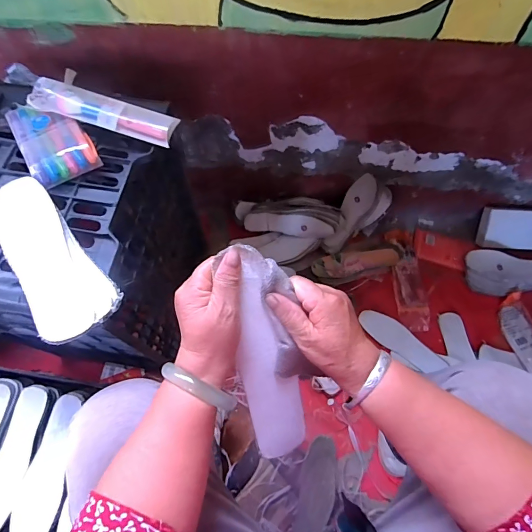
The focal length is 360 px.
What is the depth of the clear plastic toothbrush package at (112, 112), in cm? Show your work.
Edge pixels: (32, 90), (173, 132)
Real size ≈ 20.0 cm
Size in pixels = sqrt((173 - 32)^2 + (132 - 90)^2) = 147 px
Distance = focal length * real size / size in pixels = 360 * 20.0 / 147 = 49.0 cm
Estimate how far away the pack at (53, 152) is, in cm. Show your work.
Edge pixels: (21, 105), (57, 185)
Real size ≈ 11.8 cm
Size in pixels = sqrt((57 - 21)^2 + (185 - 105)^2) = 88 px
Distance = focal length * real size / size in pixels = 360 * 11.8 / 88 = 48.3 cm
